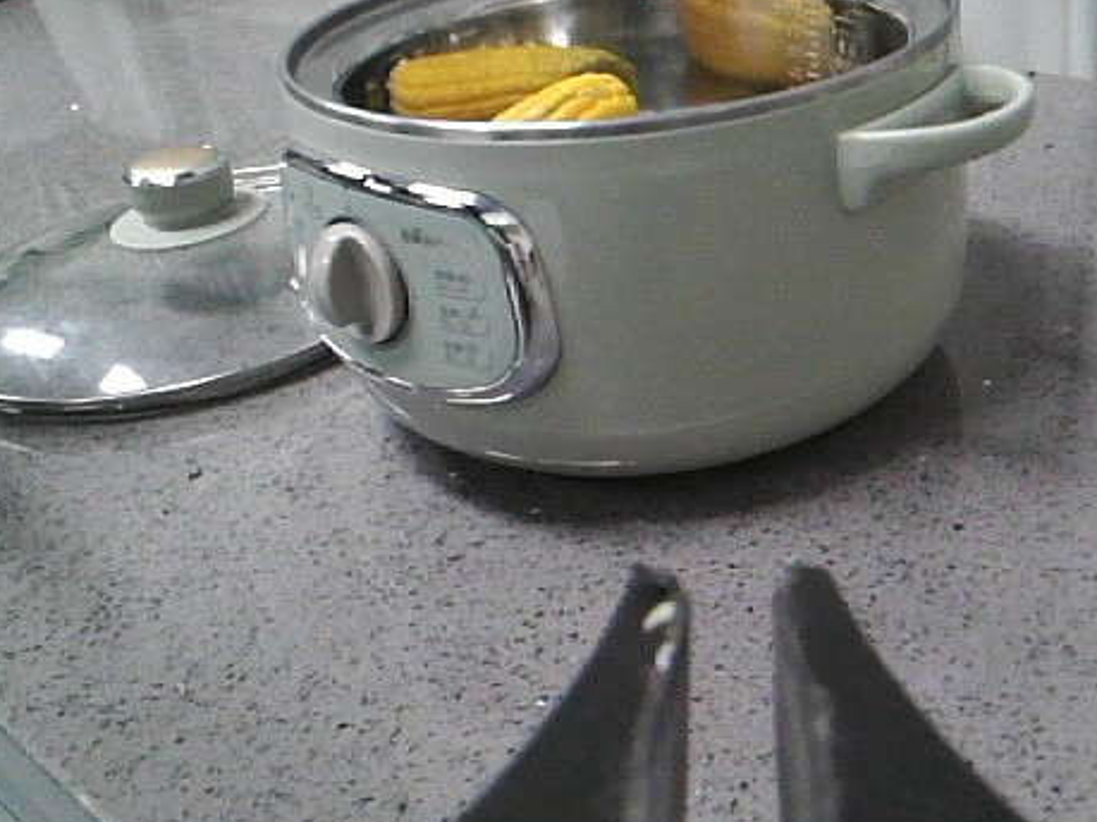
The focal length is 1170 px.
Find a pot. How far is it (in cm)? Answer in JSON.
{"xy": [679, 285], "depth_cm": 34.4}
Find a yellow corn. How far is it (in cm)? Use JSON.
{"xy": [770, 37], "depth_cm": 47.3}
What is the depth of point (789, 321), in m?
0.36
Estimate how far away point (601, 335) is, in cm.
34.9
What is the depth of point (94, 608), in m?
0.37
